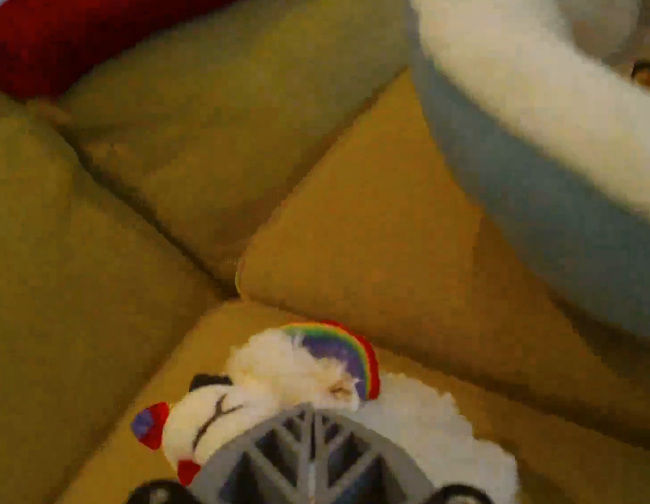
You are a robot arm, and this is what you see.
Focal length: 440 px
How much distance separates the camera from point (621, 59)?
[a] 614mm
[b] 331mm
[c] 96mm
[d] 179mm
[b]
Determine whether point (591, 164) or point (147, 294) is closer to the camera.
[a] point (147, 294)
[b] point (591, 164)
[b]
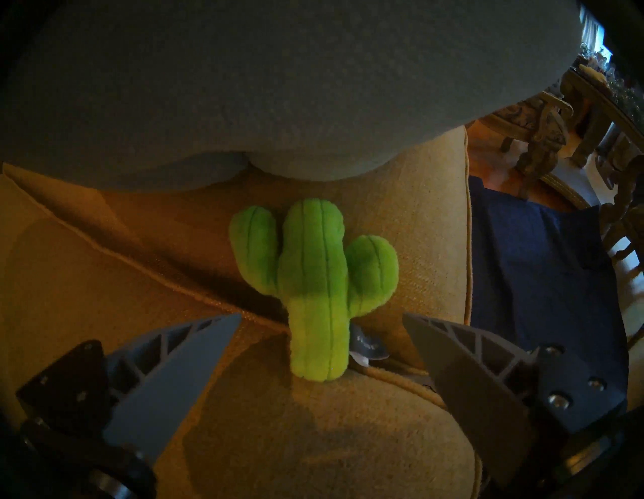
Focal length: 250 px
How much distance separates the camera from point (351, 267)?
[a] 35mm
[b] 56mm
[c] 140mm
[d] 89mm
[c]
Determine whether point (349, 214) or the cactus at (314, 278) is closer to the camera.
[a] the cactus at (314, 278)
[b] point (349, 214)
[a]
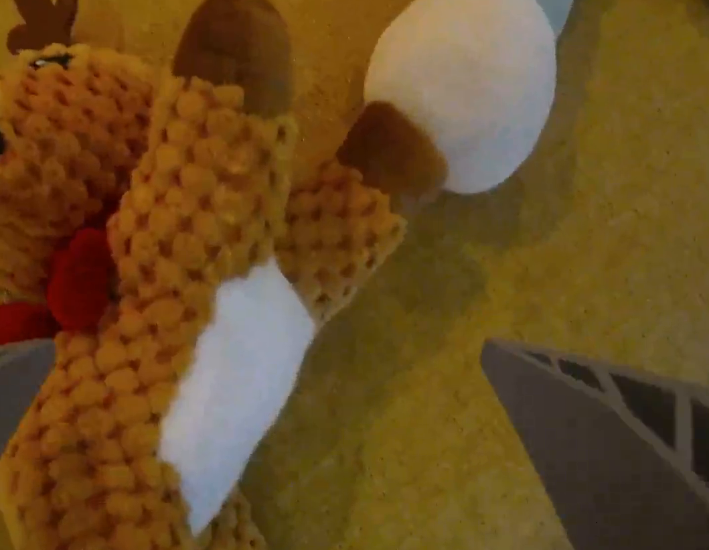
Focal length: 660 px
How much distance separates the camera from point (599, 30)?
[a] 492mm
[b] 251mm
[b]
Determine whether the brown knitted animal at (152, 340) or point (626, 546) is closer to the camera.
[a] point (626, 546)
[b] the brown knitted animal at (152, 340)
[a]
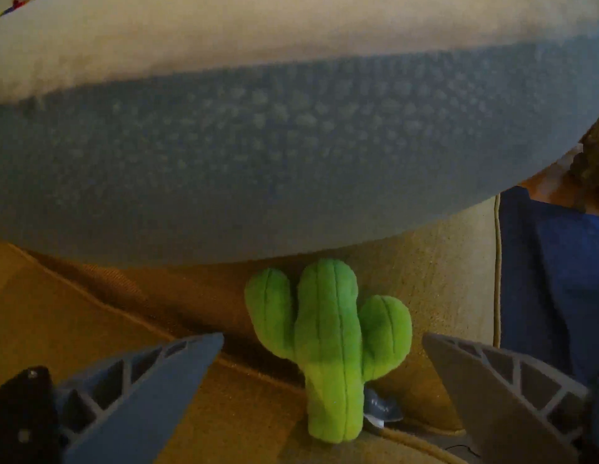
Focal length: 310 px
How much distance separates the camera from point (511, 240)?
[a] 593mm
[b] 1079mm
[b]
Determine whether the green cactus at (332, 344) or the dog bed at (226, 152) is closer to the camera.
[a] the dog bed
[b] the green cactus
[a]
